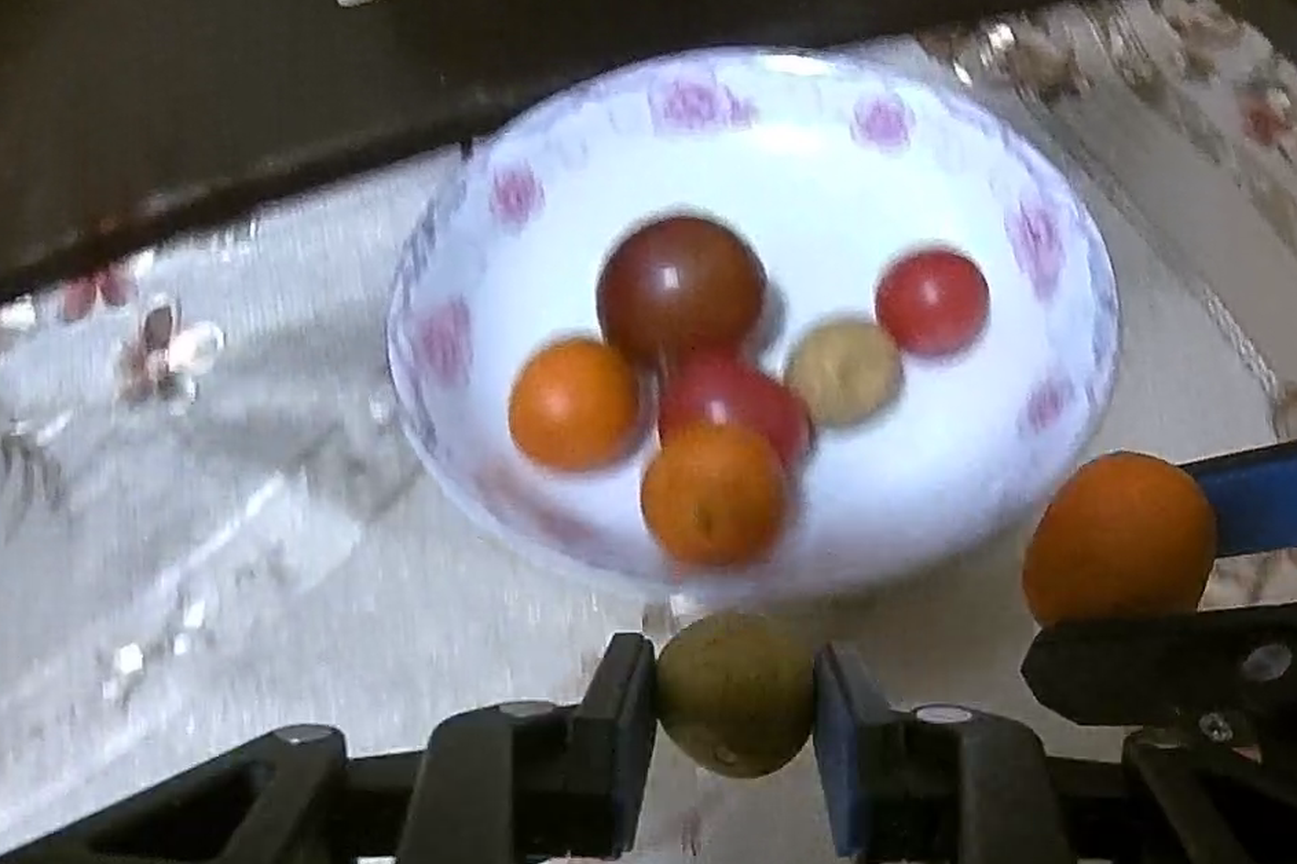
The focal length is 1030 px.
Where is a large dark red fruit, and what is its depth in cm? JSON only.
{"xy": [682, 279], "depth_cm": 23.6}
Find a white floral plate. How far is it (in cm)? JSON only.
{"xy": [843, 167], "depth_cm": 29.8}
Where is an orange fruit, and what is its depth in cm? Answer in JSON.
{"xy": [1125, 534], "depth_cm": 14.9}
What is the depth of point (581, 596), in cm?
23.6
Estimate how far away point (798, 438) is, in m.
0.232
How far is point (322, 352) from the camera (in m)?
0.277
